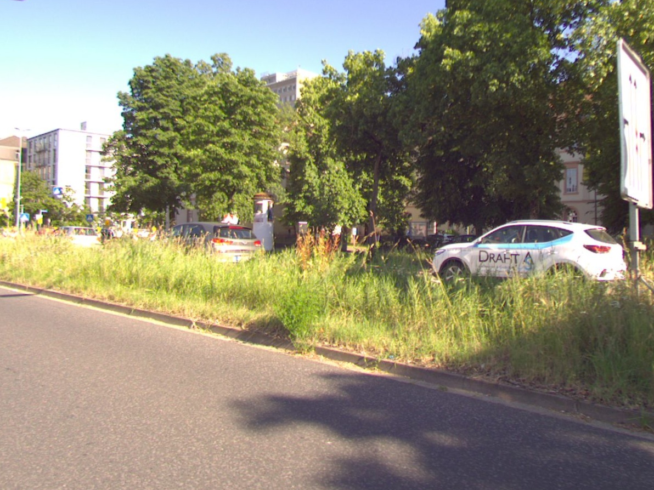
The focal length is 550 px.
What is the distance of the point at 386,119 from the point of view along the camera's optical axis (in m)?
23.7

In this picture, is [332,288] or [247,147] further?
[247,147]

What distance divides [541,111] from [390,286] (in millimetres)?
15609

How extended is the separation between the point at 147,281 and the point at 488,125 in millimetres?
16820

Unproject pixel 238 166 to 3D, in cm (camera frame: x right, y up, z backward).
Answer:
(-600, 521, -3729)

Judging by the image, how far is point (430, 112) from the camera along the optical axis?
70.7 ft

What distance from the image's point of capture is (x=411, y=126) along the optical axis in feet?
73.2

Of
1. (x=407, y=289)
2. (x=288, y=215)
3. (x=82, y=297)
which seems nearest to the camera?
(x=407, y=289)

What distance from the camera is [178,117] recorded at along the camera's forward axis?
153 ft

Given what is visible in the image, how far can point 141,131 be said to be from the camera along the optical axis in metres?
48.4

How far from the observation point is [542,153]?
2159 cm

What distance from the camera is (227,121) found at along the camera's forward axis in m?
38.2

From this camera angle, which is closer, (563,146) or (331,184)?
(563,146)

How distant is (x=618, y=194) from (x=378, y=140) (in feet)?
59.7

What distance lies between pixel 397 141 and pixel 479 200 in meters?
7.21

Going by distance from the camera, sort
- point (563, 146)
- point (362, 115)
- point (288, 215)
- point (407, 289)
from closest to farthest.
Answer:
point (407, 289)
point (563, 146)
point (362, 115)
point (288, 215)

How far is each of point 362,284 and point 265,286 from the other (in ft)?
4.45

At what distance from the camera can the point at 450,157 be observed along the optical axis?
29.1 m

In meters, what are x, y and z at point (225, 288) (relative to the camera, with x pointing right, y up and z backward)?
(-1.51, -0.62, -8.33)

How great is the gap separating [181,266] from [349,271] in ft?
12.8

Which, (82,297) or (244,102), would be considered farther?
(244,102)

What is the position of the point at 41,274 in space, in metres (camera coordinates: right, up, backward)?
(-6.57, -0.65, -12.99)

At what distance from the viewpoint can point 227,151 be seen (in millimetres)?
37713
